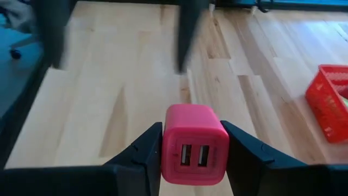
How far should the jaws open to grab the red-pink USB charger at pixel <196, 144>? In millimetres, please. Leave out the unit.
31

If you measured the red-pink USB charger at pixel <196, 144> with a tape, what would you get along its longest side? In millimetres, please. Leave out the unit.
46

